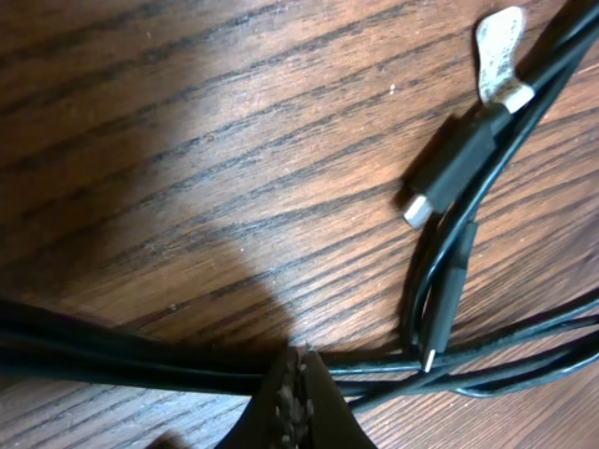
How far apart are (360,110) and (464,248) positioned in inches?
1.95

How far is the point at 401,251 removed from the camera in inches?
4.10

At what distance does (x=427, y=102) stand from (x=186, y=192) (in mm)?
55

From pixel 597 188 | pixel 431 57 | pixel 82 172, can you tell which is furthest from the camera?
pixel 597 188

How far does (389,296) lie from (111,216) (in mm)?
72

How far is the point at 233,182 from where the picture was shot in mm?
76

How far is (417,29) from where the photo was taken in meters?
0.080

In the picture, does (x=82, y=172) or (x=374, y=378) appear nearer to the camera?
(x=82, y=172)

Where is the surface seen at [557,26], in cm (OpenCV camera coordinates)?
(6.2, -4.8, 9.7)

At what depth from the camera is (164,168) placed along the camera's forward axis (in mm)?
69

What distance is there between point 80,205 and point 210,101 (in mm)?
27

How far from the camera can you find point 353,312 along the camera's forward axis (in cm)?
10.5

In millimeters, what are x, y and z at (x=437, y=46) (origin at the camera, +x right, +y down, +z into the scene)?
(29, -37, 84)

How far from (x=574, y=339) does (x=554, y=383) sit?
1.06 inches

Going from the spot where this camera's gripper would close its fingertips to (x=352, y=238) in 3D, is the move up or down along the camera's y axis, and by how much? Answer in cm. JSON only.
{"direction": "up", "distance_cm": 3.1}

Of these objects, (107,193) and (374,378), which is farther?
(374,378)

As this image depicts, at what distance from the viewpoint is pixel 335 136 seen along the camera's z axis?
3.21 inches

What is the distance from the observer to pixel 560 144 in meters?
0.117

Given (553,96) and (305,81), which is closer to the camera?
(305,81)

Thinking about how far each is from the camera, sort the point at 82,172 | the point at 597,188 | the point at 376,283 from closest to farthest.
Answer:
the point at 82,172 → the point at 376,283 → the point at 597,188

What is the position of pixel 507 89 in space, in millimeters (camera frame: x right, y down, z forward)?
(50, -32, 96)

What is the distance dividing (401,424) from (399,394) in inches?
0.89

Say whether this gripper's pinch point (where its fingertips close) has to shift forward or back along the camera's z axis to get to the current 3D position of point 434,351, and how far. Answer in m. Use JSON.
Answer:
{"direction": "forward", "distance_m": 0.020}

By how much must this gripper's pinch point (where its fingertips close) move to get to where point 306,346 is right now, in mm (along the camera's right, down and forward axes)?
(2, -3, 7)

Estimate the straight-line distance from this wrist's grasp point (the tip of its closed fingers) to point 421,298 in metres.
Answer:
0.039

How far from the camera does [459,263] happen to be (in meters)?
0.107

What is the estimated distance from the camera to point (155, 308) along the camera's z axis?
0.079 meters
